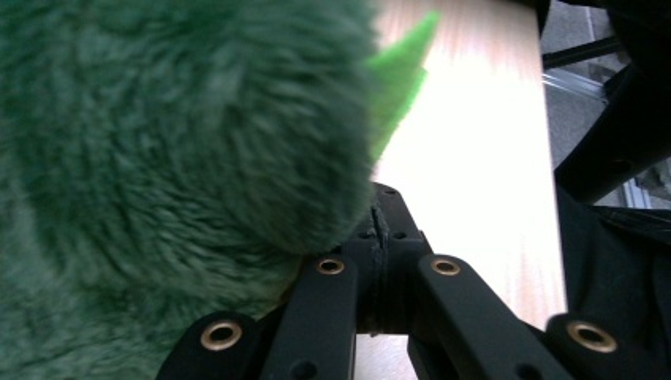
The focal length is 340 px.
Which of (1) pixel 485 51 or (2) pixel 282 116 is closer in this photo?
(2) pixel 282 116

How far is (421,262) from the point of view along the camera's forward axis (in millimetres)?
72

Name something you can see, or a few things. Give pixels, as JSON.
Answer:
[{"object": "bright green spike", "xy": [404, 72]}, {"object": "green plush toy", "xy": [174, 143]}]

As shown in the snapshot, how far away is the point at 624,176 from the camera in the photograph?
1.117 feet

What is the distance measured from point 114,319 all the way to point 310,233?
48 mm

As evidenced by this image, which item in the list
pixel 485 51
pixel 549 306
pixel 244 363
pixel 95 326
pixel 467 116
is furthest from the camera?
pixel 485 51

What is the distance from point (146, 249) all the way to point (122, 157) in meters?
0.020

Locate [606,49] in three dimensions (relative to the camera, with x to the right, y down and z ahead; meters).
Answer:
(0.815, -0.422, 1.024)

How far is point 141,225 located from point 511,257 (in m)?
0.123

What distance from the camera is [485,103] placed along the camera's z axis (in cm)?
16.1

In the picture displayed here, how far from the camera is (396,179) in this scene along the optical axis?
133 millimetres

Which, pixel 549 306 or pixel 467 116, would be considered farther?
pixel 467 116

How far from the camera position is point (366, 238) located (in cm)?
8.3

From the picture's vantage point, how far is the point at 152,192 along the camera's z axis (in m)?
0.068

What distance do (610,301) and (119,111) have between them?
26.9cm

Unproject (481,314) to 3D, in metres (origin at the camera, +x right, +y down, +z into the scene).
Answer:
(0.025, 0.021, 0.058)

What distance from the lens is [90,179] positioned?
0.217ft

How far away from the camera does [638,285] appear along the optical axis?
0.216 m
